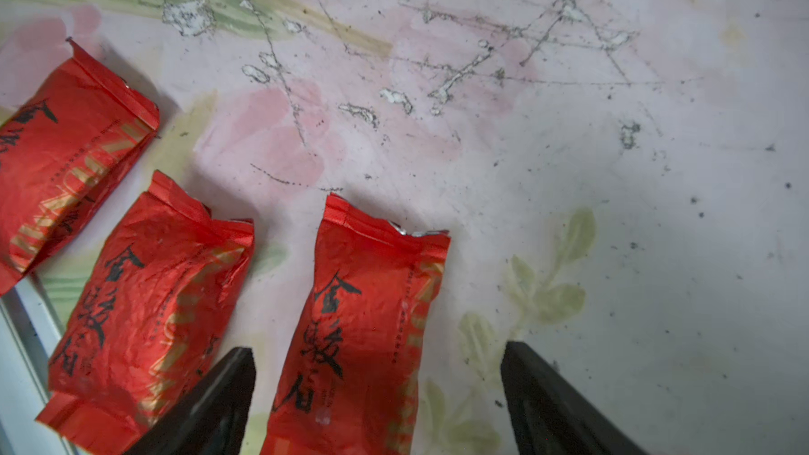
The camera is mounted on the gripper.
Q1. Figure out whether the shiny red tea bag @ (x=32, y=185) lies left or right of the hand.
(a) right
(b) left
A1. b

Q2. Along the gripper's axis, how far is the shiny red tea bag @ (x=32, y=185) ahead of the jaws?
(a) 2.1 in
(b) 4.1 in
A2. a

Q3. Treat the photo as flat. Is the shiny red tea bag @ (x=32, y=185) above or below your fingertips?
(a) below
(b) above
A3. b

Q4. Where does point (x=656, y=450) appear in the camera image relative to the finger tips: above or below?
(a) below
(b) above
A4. a

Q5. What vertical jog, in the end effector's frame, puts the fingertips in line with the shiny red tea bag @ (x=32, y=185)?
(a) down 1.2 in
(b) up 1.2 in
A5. b

